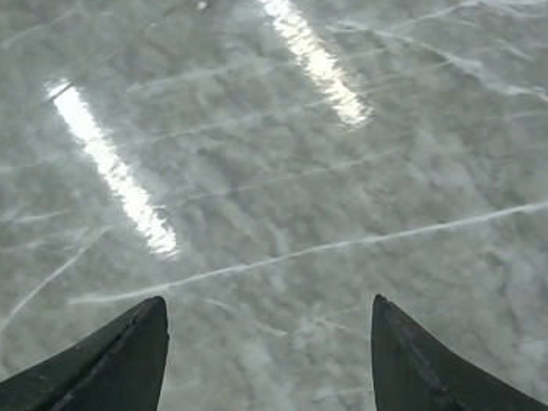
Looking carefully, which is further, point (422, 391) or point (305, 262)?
point (305, 262)

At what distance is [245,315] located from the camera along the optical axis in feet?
1.042

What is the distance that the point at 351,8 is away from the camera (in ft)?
1.042

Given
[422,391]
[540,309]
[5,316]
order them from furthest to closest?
[5,316]
[540,309]
[422,391]

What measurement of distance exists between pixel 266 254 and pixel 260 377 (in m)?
0.064

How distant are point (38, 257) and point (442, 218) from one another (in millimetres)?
217

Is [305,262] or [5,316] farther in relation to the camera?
[5,316]

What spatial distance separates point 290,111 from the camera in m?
0.319

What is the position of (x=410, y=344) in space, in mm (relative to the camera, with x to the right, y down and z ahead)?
(24, 25, 107)

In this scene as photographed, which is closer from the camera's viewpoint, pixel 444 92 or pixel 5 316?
pixel 444 92

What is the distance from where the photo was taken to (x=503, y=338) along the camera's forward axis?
29.8 centimetres

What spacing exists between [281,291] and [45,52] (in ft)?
0.602

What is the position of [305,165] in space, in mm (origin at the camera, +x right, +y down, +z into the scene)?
(17, -20, 317)

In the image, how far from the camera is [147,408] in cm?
12.7

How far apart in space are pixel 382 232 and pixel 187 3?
0.519 ft

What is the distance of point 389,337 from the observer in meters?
0.118

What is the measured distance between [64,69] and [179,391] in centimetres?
18.5

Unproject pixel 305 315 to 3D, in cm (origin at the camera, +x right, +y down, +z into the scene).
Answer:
(1.7, 5.7, 31.3)

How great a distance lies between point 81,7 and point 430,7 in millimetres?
185

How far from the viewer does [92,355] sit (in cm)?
10.3

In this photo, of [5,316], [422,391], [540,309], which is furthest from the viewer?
[5,316]

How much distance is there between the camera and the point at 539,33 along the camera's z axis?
11.94 inches

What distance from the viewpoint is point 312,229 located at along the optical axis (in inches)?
12.39
